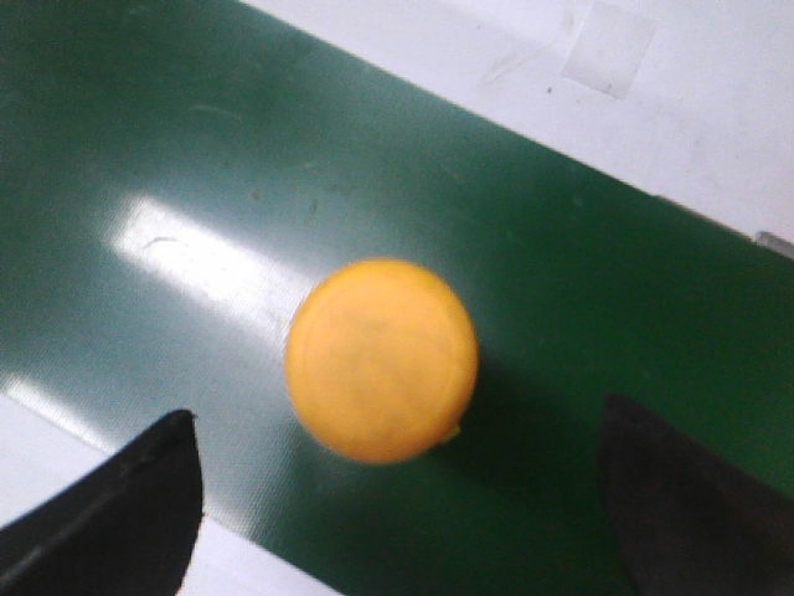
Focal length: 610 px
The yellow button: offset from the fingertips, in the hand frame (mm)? Left by 5 mm; up by 20 mm; forward by 5 mm.
